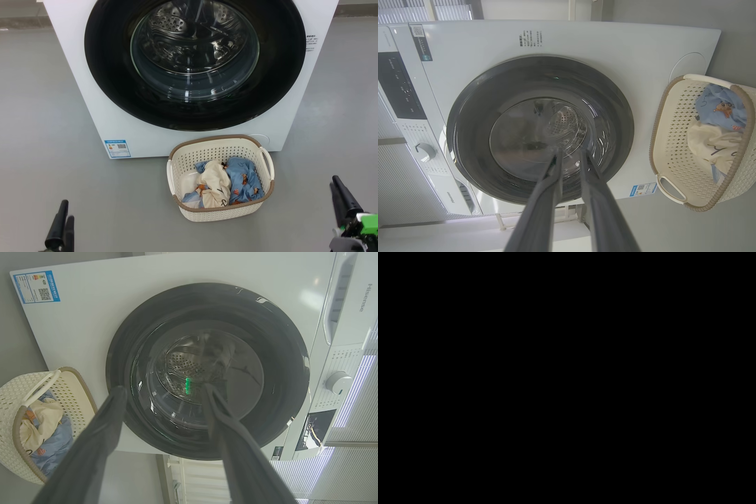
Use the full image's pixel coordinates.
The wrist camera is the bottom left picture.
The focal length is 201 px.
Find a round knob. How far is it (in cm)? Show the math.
Position in the image: (339, 382)
Edge pixels: (333, 392), (345, 372)
Size in the image = √((345 − 333)² + (392 − 372)²) = 23 px
Real size ≈ 5.5 cm
Depth = focal length × real size / size in the image = 201 × 5.5 / 23 = 48.1 cm
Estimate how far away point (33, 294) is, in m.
0.467
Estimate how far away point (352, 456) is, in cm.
178.7
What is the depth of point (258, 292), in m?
0.401
